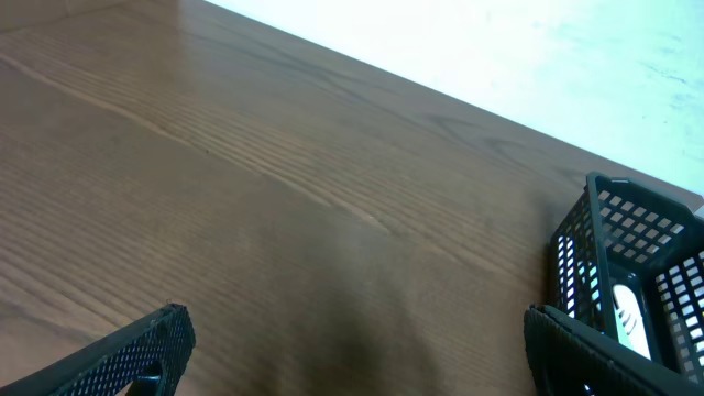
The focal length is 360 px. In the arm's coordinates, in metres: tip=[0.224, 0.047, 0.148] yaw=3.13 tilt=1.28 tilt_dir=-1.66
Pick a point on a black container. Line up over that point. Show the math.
Black container: pixel (631, 238)
Spot straight below the gripper: below the picture
Offset right in the picture: about 0.326 m
Offset up in the picture: about 0.194 m
Picture right, in the arm's axes = (cos(yaw), sin(yaw)) = (cos(3.13), sin(3.13)) = (-1.000, 0.012)
Picture up, in the arm's axes = (-sin(yaw), cos(yaw)) = (-0.012, -1.000)
Move = offset right * picture right + offset up * picture up = 0.326 * (-1.000, 0.012) + 0.194 * (-0.012, -1.000) = (-0.328, -0.190) m
New position = tip + move = (0.224, 0.047) + (-0.328, -0.190) = (-0.104, -0.143) m
Length of the move = sqrt((-0.328)^2 + (-0.190)^2) = 0.379 m
Lined up before moving (within 0.02 m)? 0.379 >= 0.02, so no
